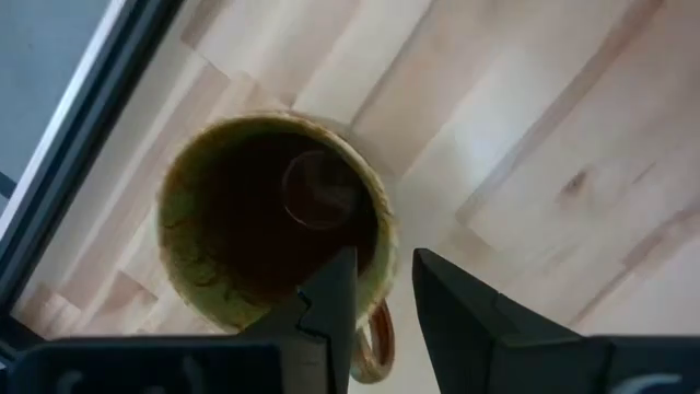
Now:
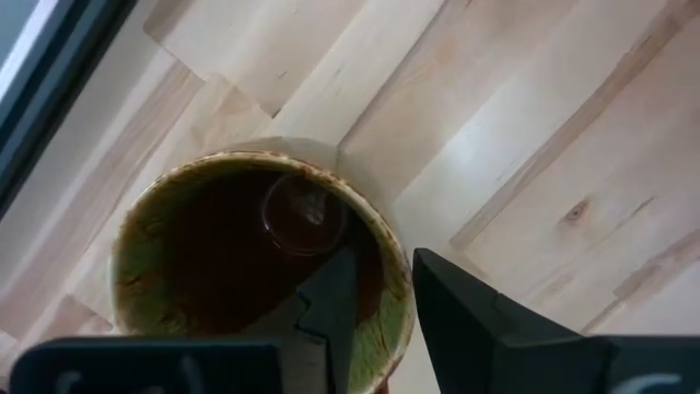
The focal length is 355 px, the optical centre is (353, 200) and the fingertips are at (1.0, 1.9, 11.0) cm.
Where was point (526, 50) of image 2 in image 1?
[514, 34]
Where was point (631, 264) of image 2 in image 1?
[636, 232]
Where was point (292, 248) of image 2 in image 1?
[311, 222]
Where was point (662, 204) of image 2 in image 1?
[663, 172]
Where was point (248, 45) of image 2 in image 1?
[267, 45]
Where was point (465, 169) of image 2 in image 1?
[465, 145]
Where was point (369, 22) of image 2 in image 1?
[368, 18]
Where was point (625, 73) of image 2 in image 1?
[615, 46]
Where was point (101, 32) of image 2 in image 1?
[147, 41]
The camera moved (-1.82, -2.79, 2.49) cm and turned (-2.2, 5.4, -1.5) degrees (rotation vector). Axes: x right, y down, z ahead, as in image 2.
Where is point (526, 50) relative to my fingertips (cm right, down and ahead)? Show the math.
Match in image 1: (514, 34)
Lens distortion: small
Corrected for the turn = (514, 34) rotated by (2.2, -5.4, 1.5) degrees = (482, 28)
Parallax in x = 482 - 526 = -44 px
Pixels from centre = 482 - 353 = 129 px
Depth = (focal length * move right - pixels from centre * move ahead) / parallax = (355 * (-1.82) - 129 * 2.49) / (-44) = (-646.1 - 321.21) / (-44) = -967.31 / (-44) = 22.0 cm
Right of the camera ≈ 10.9 cm
Down from the camera ≈ -9.4 cm
From the fingertips = (right, down, depth) - fingertips = (10.9, -9.4, 22.0) - (1.0, 1.9, 11.0) = (9.9, -11.3, 11.0) cm
Between the fingers? no
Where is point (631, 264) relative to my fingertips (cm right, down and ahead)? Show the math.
Match in image 1: (636, 232)
Lens distortion: small
Corrected for the turn = (636, 232) rotated by (2.2, -5.4, 1.5) degrees = (584, 223)
Parallax in x = 584 - 631 = -47 px
Pixels from centre = 584 - 353 = 231 px
Depth = (focal length * move right - pixels from centre * move ahead) / parallax = (355 * (-1.82) - 231 * 2.49) / (-47) = (-646.1 - 575.19) / (-47) = -1221.29 / (-47) = 26.0 cm
Right of the camera ≈ 20.7 cm
Down from the camera ≈ 4.7 cm
From the fingertips = (right, down, depth) - fingertips = (20.7, 4.7, 26.0) - (1.0, 1.9, 11.0) = (19.7, 2.8, 15.0) cm
Between the fingers? no
